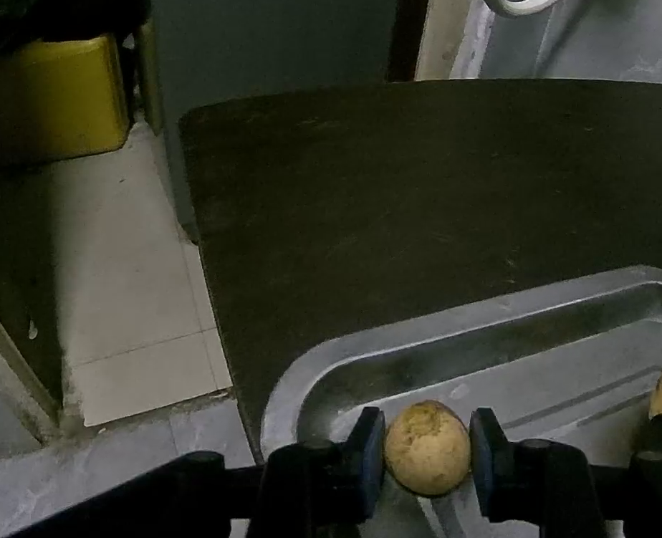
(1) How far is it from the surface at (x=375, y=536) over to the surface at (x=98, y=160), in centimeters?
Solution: roughly 156.3 cm
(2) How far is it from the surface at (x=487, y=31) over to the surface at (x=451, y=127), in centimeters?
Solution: roughly 40.1 cm
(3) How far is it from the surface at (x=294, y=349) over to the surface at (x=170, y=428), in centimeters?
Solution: roughly 85.4 cm
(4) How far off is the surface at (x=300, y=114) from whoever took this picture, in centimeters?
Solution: roughly 29.9 cm
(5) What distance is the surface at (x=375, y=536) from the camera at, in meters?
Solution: roughly 0.150 m
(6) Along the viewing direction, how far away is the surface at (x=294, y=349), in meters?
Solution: roughly 0.196 m
